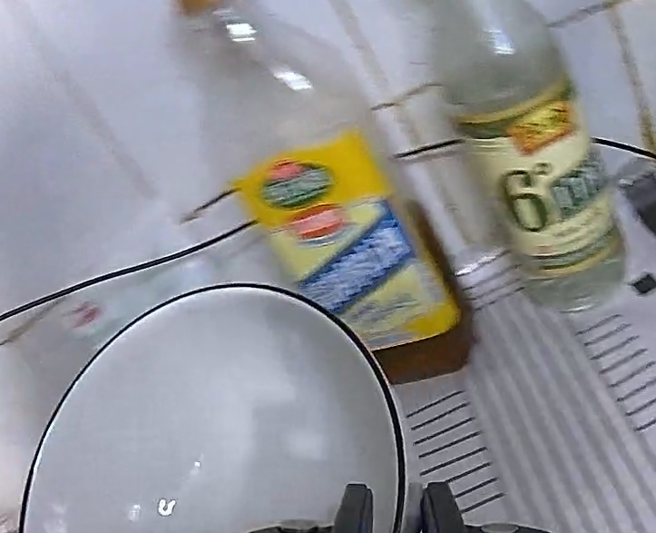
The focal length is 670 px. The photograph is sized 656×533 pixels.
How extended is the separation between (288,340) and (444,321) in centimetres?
18.8

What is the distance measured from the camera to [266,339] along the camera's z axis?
17.2 cm

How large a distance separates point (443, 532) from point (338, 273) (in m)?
0.235

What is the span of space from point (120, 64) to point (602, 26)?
0.265 metres

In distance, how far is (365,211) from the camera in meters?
0.308

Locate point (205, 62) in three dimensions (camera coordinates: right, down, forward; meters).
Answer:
(-0.066, -0.109, 0.342)

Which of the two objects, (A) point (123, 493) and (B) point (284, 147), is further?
(B) point (284, 147)

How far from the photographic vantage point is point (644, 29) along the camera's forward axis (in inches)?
13.58

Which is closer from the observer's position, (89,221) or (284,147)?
(284,147)

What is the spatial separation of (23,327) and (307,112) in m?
0.246

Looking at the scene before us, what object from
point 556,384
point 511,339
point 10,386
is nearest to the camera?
point 556,384

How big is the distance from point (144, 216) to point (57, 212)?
0.181ft

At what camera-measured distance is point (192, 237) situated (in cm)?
37.8

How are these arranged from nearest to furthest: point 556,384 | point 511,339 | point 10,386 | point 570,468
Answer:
point 570,468 < point 556,384 < point 511,339 < point 10,386

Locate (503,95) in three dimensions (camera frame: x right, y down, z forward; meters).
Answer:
(0.075, -0.076, 0.283)

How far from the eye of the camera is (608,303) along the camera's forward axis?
1.106ft

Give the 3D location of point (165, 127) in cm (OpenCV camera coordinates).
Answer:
(-9.0, -7.8, 35.9)

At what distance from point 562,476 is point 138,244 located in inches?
10.14

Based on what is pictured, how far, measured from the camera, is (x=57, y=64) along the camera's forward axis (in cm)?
33.4

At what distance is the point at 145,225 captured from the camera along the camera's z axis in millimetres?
375

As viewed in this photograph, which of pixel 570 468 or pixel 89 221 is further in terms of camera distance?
pixel 89 221

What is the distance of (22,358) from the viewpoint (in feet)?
1.379

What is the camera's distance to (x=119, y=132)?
357 millimetres
